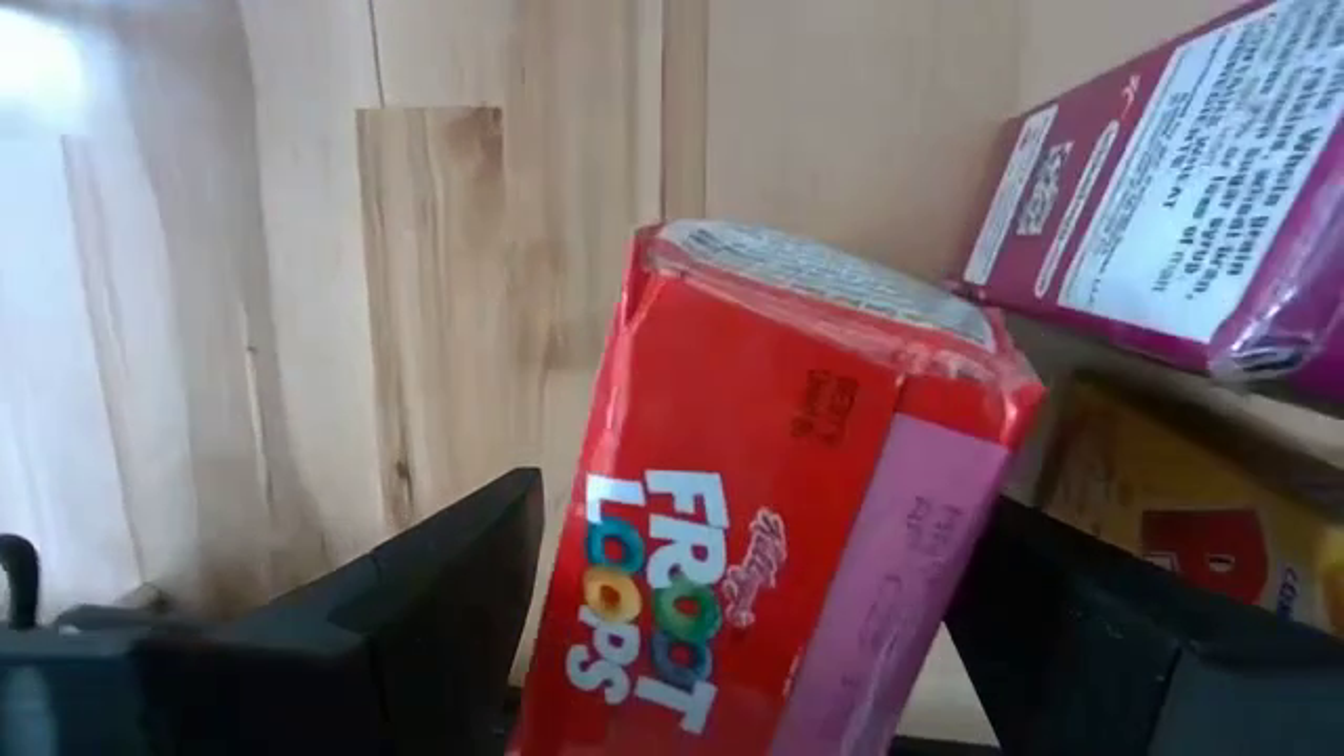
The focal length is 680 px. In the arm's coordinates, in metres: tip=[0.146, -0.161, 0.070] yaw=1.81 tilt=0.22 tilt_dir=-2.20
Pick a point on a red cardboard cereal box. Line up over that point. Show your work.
Red cardboard cereal box: pixel (820, 395)
Where the gripper would land: (739, 502)
Error right in the image ~ 0.009 m
Error up in the image ~ 0.026 m
Image right, in the arm's axes = (cos(yaw), sin(yaw)) = (cos(1.81), sin(1.81)) = (-0.237, 0.972)
Image up, in the arm's axes = (-sin(yaw), cos(yaw)) = (-0.972, -0.237)
Move = error right * image right + error up * image up = 0.009 * (-0.237, 0.972) + 0.026 * (-0.972, -0.237) = (-0.027, 0.003) m
New position = tip + move = (0.146, -0.161) + (-0.027, 0.003) = (0.119, -0.158) m
Length of the move = sqrt((-0.027)**2 + 0.003**2) = 0.027 m
Lined up before the move (within 0.02 m)? 0.027 >= 0.02, so no
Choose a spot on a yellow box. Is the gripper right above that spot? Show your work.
Yellow box: pixel (1187, 490)
Where the gripper would land: (739, 502)
Error right in the image ~ 0.078 m
Error up in the image ~ -0.002 m
Image right, in the arm's axes = (cos(yaw), sin(yaw)) = (cos(1.81), sin(1.81)) = (-0.237, 0.972)
Image up, in the arm's axes = (-sin(yaw), cos(yaw)) = (-0.972, -0.237)
Move = error right * image right + error up * image up = 0.078 * (-0.237, 0.972) + (-0.002) * (-0.972, -0.237) = (-0.017, 0.076) m
New position = tip + move = (0.146, -0.161) + (-0.017, 0.076) = (0.129, -0.085) m
Length of the move = sqrt((-0.017)**2 + 0.076**2) = 0.078 m
Lined up (within 0.02 m)? 0.078 >= 0.02, so no
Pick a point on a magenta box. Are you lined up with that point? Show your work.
Magenta box: pixel (1160, 143)
Where the gripper would land: (739, 502)
Error right in the image ~ 0.058 m
Error up in the image ~ 0.055 m
Image right, in the arm's axes = (cos(yaw), sin(yaw)) = (cos(1.81), sin(1.81)) = (-0.237, 0.972)
Image up, in the arm's axes = (-sin(yaw), cos(yaw)) = (-0.972, -0.237)
Move = error right * image right + error up * image up = 0.058 * (-0.237, 0.972) + 0.055 * (-0.972, -0.237) = (-0.067, 0.043) m
New position = tip + move = (0.146, -0.161) + (-0.067, 0.043) = (0.079, -0.118) m
Length of the move = sqrt((-0.067)**2 + 0.043**2) = 0.080 m
Lined up (within 0.02 m)? 0.080 >= 0.02, so no
